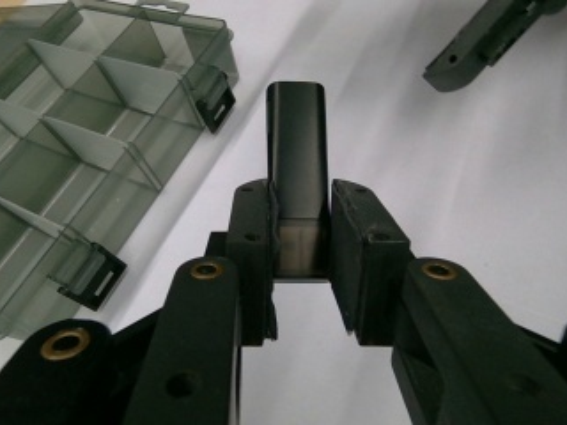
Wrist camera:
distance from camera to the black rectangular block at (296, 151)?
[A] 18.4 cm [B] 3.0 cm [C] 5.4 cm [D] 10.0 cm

[D] 10.0 cm

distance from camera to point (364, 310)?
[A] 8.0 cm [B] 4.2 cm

[A] 8.0 cm

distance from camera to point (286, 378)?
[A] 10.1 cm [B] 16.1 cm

[B] 16.1 cm

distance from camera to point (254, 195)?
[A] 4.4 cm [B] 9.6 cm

[B] 9.6 cm

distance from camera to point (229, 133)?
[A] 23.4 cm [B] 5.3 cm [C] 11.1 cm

[A] 23.4 cm

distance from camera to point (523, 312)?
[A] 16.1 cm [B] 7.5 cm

[A] 16.1 cm

